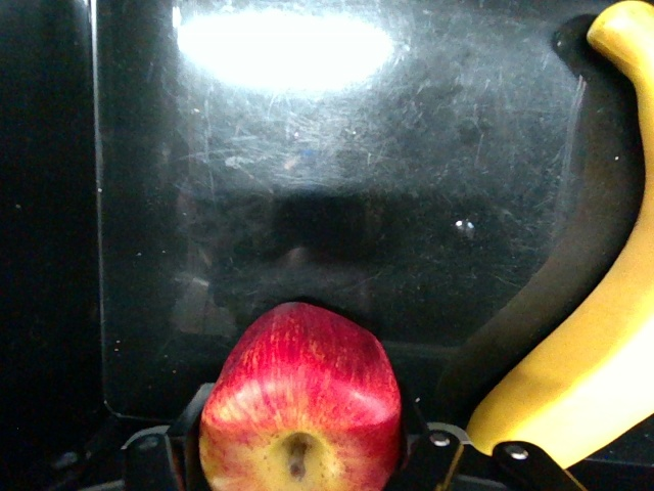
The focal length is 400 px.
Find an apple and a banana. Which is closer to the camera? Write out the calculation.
Apple: at (300, 413), depth ≈ 11.4 cm
Banana: at (579, 389), depth ≈ 14.9 cm
Compare the depths: 11.4 < 14.9
Closer: apple
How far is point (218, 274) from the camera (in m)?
0.169
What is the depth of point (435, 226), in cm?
16.5
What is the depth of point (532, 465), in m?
0.097
